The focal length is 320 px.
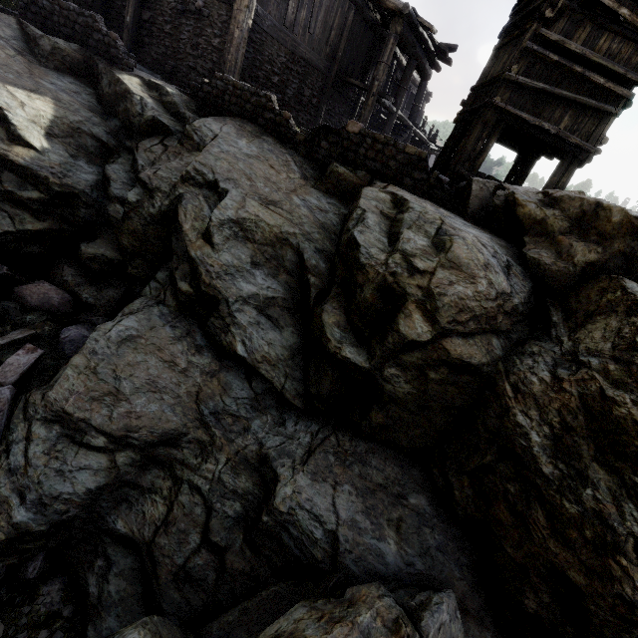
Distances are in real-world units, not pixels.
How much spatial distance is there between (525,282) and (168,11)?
13665mm

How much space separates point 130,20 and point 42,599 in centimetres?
1572

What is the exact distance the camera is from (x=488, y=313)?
404 centimetres

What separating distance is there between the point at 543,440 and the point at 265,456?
3466 millimetres

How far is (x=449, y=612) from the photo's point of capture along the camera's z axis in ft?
10.6

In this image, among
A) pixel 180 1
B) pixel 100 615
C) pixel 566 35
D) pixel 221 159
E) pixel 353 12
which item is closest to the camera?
pixel 100 615

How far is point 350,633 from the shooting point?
2682 millimetres

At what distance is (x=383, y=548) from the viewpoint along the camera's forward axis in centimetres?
401

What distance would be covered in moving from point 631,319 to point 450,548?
3565 millimetres

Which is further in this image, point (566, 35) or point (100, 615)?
point (566, 35)

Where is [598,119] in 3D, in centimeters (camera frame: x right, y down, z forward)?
(863, -617, 984)

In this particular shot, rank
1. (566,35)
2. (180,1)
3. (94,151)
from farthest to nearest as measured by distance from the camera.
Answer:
(180,1) > (566,35) > (94,151)

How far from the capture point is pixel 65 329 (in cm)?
587

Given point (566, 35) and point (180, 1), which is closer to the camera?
point (566, 35)

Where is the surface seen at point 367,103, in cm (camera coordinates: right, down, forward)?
(191, -855, 1263)

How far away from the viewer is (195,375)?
16.6 ft

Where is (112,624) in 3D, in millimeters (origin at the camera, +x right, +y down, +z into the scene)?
(-2481, 3665, 3826)

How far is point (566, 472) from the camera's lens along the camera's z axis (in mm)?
3365

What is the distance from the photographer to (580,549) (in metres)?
3.13

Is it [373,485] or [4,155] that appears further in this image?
[4,155]

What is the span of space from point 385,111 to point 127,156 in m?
15.3

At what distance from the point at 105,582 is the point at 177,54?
13880mm

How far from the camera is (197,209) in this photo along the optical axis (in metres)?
5.99
